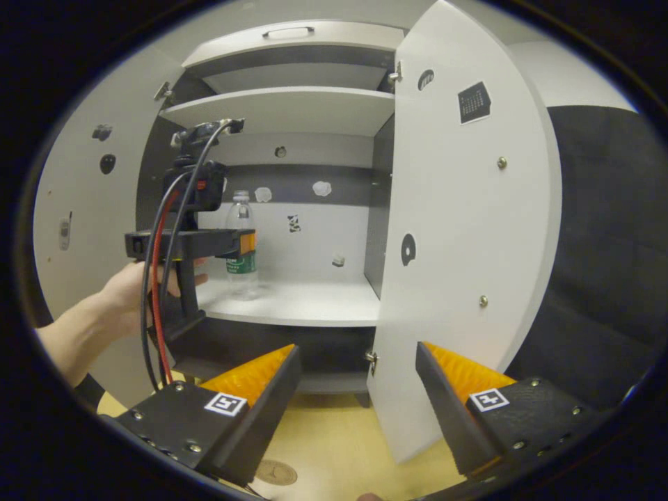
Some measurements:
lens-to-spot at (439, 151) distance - 7 inches
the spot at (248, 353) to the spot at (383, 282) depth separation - 6 inches
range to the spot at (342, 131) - 21 inches
